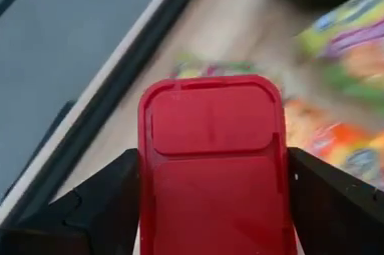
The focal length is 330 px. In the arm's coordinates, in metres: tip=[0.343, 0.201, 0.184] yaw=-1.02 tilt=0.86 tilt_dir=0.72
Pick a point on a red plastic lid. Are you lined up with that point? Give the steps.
Red plastic lid: at (216, 179)
Where the gripper would land, going straight down: (217, 163)
Gap right in the image ≈ 0.001 m
Gap up in the image ≈ -0.009 m
Image right, in the arm's axes = (cos(yaw), sin(yaw)) = (cos(-1.02), sin(-1.02)) = (0.523, -0.852)
Image up, in the arm's axes = (-sin(yaw), cos(yaw)) = (0.852, 0.523)
Move = gap right * image right + gap up * image up = 0.001 * (0.523, -0.852) + (-0.009) * (0.852, 0.523) = (-0.007, -0.006) m
New position = tip + move = (0.343, 0.201) + (-0.007, -0.006) = (0.336, 0.195) m
Length of the move = sqrt((-0.007)^2 + (-0.006)^2) = 0.009 m
Lined up (within 0.02 m)? 0.009 < 0.02, so yes
